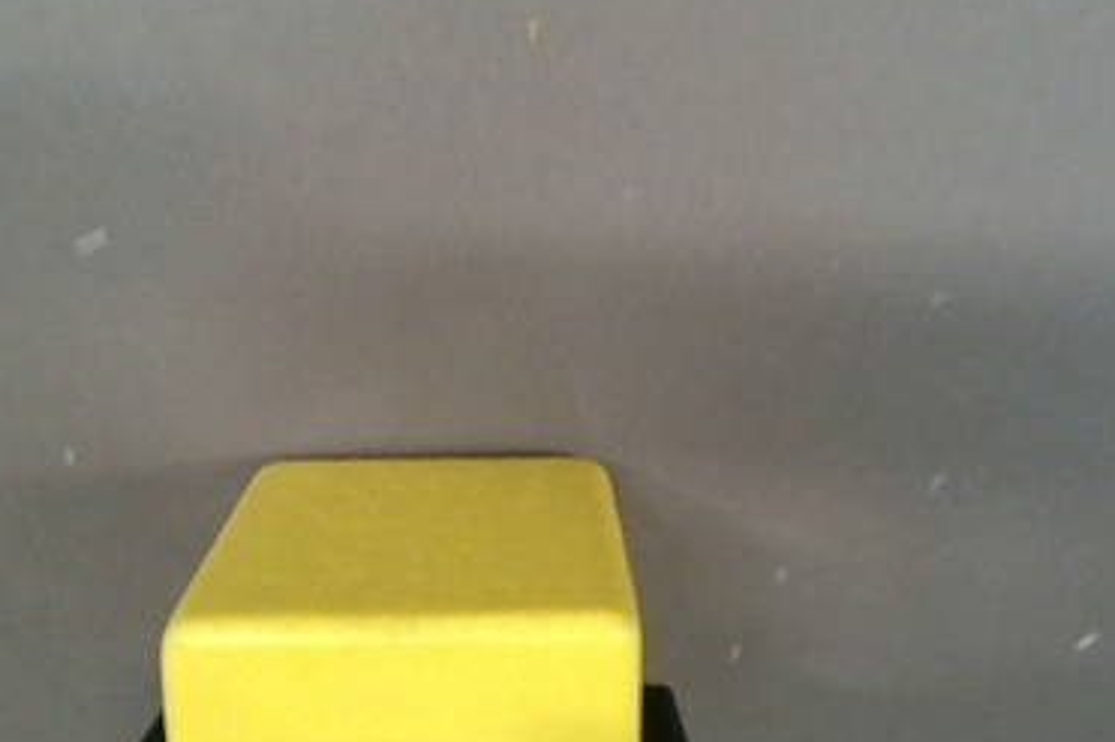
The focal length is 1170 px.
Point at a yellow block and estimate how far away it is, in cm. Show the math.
Location: (404, 638)
Edge pixels: (169, 735), (638, 735)
Size in pixels = 638 - 169 = 469 px
Actual size: about 5.1 cm
Distance from the camera = focal length * actual size / size in pixels = 1170 * 5.1 / 469 = 12.7 cm
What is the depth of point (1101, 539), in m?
0.17
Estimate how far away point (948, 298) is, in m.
0.16
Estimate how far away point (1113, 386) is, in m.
0.17
